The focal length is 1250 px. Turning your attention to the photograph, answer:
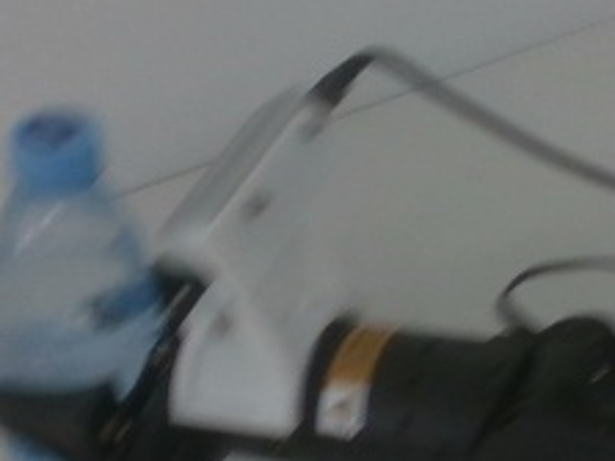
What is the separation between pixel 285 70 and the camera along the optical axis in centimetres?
77.0

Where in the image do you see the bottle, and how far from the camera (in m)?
(64, 271), 0.434 m

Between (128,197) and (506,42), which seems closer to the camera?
(128,197)

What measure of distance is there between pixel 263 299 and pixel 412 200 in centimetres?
34.4

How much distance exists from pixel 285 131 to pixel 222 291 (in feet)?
0.213

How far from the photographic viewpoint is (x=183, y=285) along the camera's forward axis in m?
0.431

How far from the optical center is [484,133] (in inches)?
31.66

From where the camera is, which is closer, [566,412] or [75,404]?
[566,412]

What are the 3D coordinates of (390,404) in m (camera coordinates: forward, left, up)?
(0.411, -0.027, -0.058)

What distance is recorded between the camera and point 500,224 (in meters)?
0.739

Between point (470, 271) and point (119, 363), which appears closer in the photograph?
point (119, 363)

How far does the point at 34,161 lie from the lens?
16.54 inches

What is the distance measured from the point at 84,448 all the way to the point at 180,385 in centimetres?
4.0

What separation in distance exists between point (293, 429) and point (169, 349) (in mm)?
52

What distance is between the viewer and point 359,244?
0.729 meters

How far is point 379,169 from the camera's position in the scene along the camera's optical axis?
0.781m

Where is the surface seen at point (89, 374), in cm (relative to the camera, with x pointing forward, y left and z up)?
(45.2, 7.6, -5.1)

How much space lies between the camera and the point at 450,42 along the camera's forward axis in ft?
2.749
